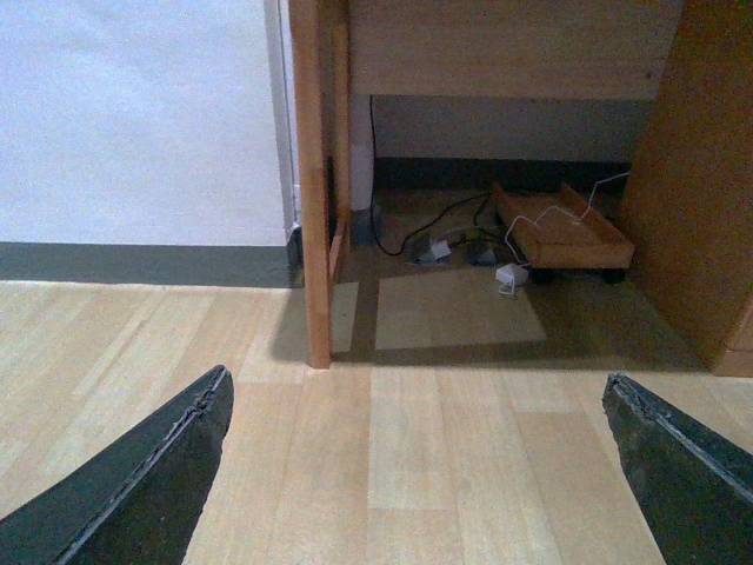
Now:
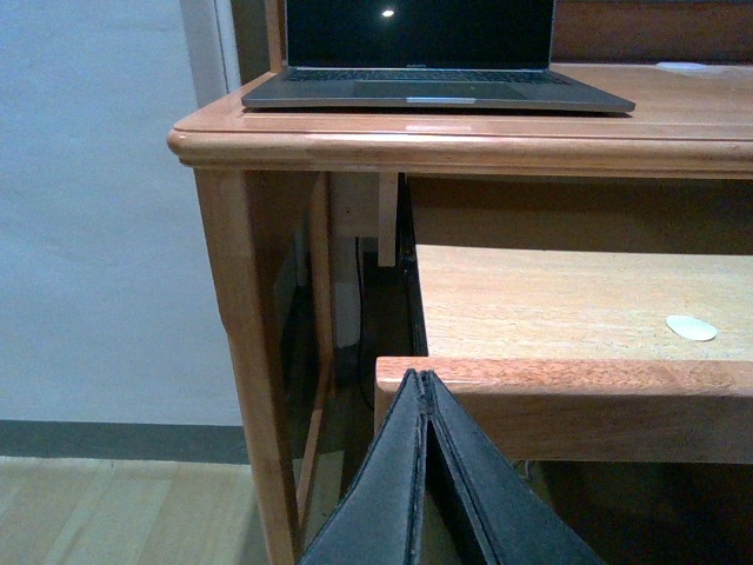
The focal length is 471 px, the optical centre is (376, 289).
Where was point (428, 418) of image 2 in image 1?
on the gripper
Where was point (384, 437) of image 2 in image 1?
on the gripper
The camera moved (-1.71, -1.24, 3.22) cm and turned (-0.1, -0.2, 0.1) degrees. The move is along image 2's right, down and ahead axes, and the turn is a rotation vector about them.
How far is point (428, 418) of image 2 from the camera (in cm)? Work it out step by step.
Same point in image 1: it moves with the camera, so can't triangulate
Depth by eye ≈ 8.2 cm
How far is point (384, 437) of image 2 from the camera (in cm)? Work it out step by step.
Same point in image 1: it moves with the camera, so can't triangulate
Depth by eye ≈ 7.7 cm
